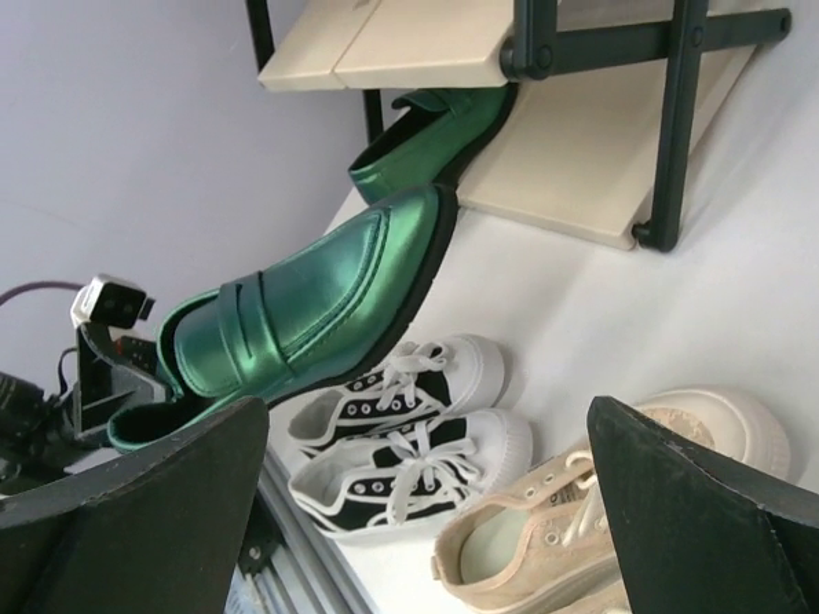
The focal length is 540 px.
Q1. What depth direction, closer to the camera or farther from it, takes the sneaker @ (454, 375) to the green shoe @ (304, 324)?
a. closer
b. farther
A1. a. closer

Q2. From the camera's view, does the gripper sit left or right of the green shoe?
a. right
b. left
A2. a. right

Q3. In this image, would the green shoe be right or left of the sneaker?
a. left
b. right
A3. a. left

